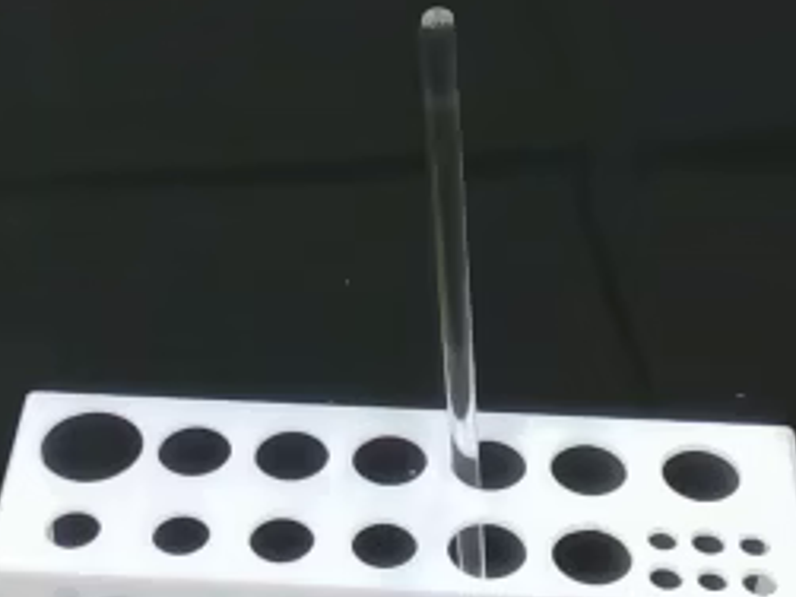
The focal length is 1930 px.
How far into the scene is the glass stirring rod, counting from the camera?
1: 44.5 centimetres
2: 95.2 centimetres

1

